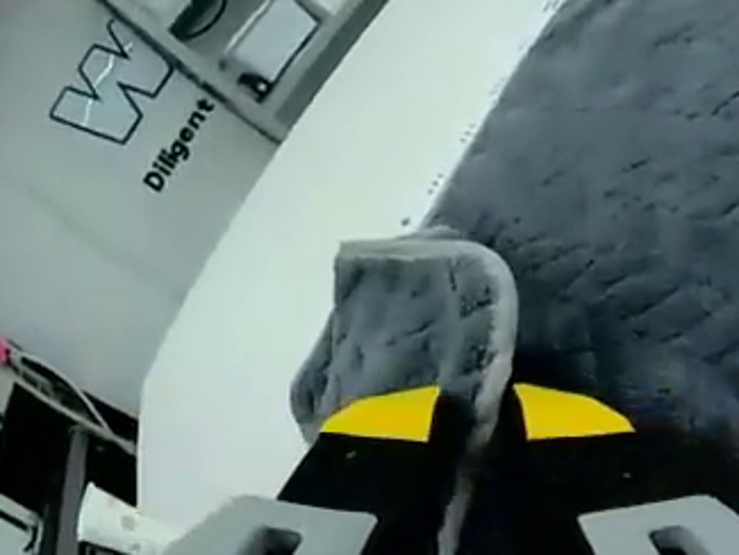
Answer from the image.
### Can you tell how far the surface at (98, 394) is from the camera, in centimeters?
230.2cm.

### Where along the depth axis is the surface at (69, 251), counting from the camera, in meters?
2.147m.

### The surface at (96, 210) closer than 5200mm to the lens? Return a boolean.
True

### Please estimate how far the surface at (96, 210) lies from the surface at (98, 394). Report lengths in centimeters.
97.4cm.

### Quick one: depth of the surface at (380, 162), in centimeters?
41.6cm.

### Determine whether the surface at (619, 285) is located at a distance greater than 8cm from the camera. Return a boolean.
True

